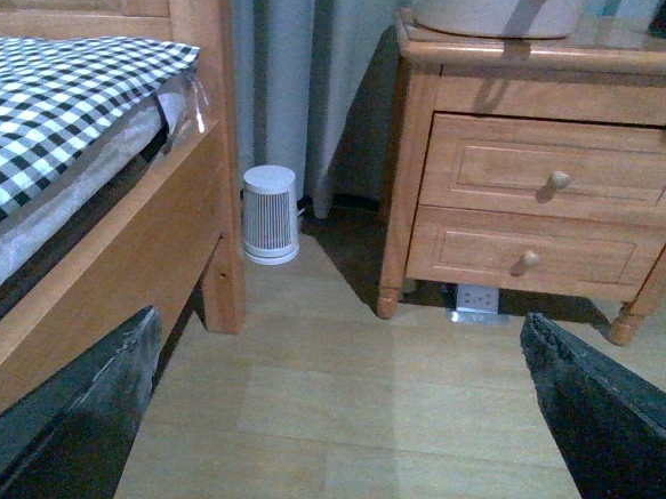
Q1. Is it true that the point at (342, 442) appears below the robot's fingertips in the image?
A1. yes

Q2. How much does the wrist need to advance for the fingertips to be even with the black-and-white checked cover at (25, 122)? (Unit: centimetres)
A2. 21.0

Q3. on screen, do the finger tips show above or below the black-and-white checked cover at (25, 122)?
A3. below

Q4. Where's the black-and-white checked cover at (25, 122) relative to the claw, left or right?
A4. left

